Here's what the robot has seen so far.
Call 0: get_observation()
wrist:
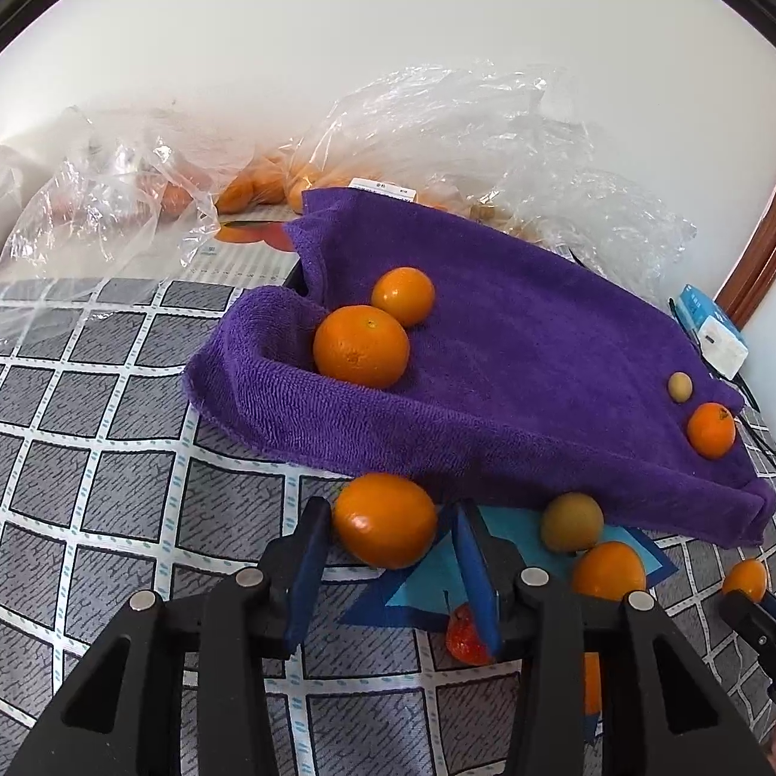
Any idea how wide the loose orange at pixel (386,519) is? around 3.3 centimeters
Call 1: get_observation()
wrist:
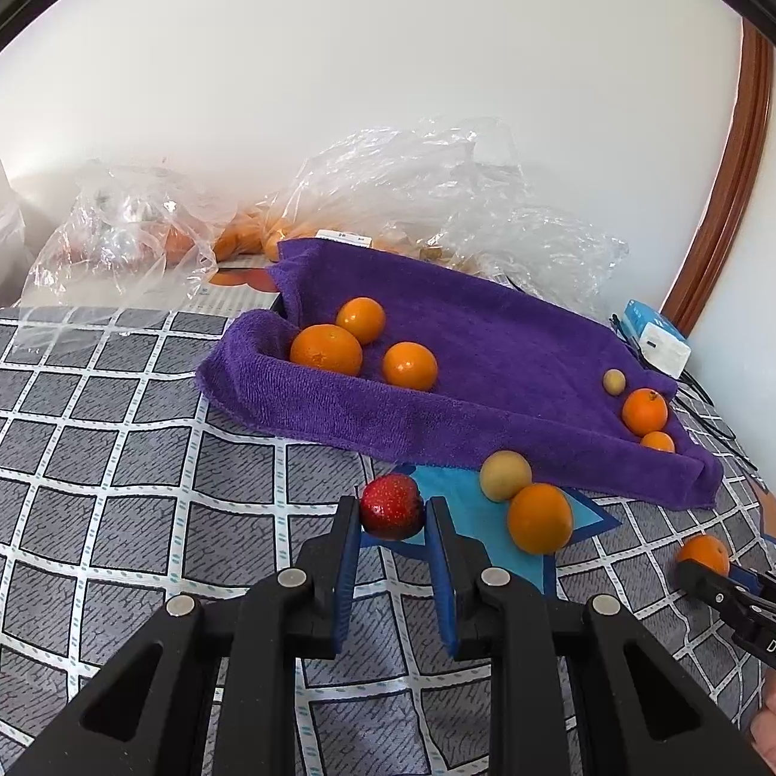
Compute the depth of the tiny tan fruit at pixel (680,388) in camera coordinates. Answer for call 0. around 23.1 centimeters
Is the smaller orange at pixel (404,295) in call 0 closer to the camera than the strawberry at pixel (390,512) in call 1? no
